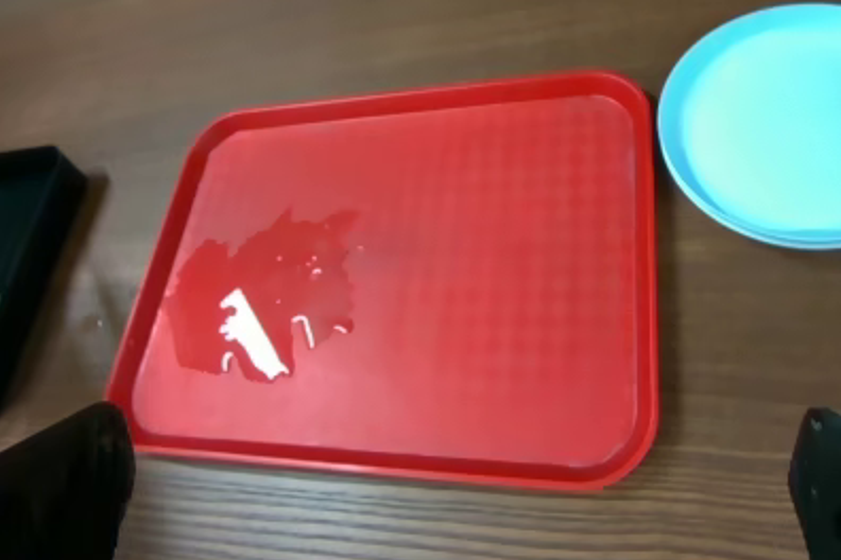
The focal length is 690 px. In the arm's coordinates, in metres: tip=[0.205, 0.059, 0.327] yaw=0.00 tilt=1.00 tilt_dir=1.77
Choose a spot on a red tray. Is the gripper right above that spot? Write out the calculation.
Red tray: at (393, 323)
Going straight down, the gripper lands at: (641, 556)
Error right in the picture ≈ -0.155 m
Error up in the picture ≈ 0.148 m
Picture right, in the arm's axes = (cos(yaw), sin(yaw)) = (cos(0.00), sin(0.00)) = (1.000, 0.000)
Picture up, in the arm's axes = (-sin(yaw), cos(yaw)) = (0.000, 1.000)
Move = error right × picture right + error up × picture up = -0.155 × (1.000, 0.000) + 0.148 × (0.000, 1.000) = (-0.155, 0.148) m
Target = tip + move = (0.205, 0.059) + (-0.155, 0.148) = (0.050, 0.207) m
Length of the move = √((-0.155)² + 0.148²) = 0.214 m
Lined up (within 0.02 m)? 0.214 ≥ 0.02, so no
